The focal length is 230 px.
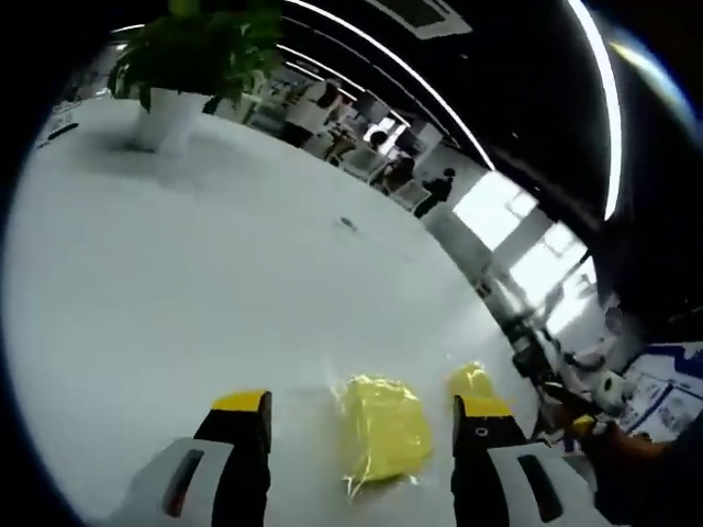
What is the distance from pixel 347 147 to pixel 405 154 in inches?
50.58

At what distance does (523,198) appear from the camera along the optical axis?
3975 mm

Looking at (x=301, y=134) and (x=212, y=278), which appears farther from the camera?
(x=301, y=134)

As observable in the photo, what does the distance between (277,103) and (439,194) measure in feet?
8.763

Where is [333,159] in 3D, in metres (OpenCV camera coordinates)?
(-0.372, -1.581, 2.571)

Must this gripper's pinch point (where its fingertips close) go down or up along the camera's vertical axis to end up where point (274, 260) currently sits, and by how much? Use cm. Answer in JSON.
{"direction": "up", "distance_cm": 8.3}

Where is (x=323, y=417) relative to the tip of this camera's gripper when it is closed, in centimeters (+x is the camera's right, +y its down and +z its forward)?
(-3.1, 6.0, 4.8)

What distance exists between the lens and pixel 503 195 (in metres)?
4.312

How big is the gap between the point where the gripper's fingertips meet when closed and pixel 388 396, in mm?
72

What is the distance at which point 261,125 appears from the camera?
2.168m

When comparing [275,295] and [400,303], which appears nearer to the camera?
[275,295]

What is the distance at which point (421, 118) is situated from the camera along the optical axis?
4872 mm

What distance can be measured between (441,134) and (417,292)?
644.8cm

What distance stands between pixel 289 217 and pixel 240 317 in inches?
9.16

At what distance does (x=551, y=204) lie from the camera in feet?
11.305

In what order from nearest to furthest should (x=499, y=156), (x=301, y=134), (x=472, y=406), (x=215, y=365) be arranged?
1. (x=472, y=406)
2. (x=215, y=365)
3. (x=301, y=134)
4. (x=499, y=156)

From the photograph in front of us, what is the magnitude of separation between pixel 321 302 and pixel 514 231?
520.4 cm

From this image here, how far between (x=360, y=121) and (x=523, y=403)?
3.464m

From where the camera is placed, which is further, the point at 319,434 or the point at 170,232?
the point at 170,232

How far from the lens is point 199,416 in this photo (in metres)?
0.109

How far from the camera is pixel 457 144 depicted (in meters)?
4.880

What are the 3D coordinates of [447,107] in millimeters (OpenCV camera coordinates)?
(1558, -3327, 3132)

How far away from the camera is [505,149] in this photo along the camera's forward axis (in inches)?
133.85

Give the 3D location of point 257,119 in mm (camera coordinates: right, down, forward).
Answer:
(-1301, -2065, 2086)

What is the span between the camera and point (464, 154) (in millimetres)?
4962

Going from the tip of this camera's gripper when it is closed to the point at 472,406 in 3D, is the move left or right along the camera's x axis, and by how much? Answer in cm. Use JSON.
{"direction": "right", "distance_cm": 5.1}

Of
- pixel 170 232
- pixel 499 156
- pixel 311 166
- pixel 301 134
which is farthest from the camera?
pixel 499 156
